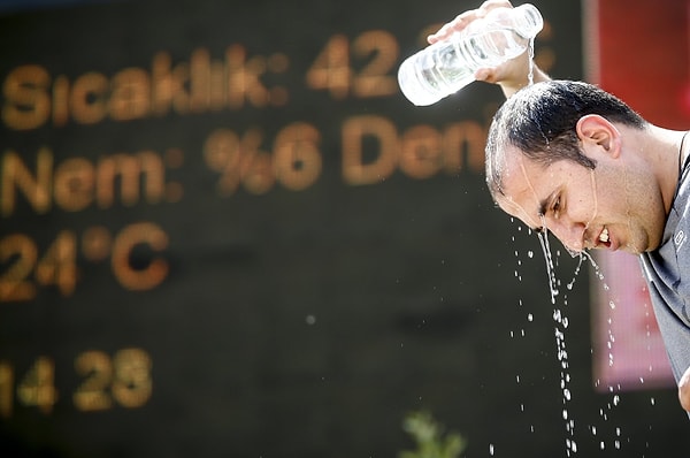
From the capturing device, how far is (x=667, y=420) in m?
9.63

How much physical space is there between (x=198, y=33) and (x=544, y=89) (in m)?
6.74

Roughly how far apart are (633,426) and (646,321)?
1.17 ft

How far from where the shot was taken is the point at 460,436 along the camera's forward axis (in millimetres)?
10117

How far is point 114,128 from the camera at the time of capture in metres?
11.5

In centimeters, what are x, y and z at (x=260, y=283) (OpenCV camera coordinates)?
(-32, 21, 1087)

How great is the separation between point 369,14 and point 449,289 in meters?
1.21

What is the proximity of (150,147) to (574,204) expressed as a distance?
22.5 ft

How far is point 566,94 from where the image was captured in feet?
15.4

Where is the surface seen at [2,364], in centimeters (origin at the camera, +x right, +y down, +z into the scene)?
(-135, 53, 1140)

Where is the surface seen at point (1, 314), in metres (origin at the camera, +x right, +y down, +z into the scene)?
(-1.36, 0.34, 11.48)

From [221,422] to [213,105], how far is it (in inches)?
50.1

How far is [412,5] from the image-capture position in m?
10.8

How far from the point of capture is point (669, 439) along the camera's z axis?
9617 mm

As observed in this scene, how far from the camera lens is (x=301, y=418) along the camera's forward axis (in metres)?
10.5

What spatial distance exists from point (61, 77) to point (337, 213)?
156cm

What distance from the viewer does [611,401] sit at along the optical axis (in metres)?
9.64

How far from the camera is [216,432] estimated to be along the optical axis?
10797mm
